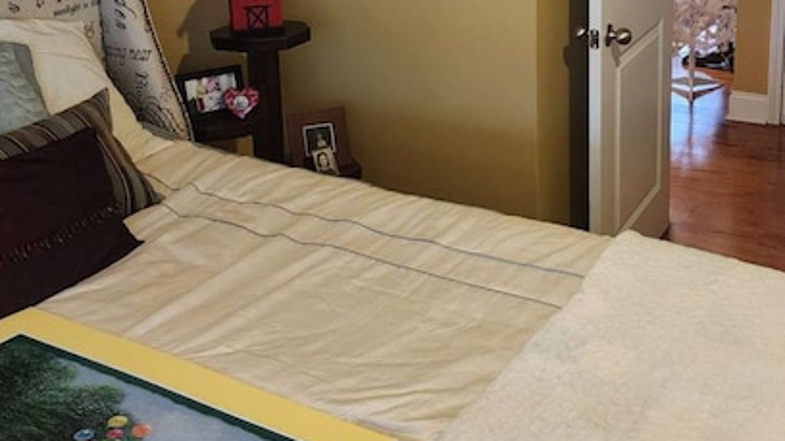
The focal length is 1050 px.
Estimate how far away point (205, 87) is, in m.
3.008
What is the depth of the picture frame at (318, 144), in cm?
313.1
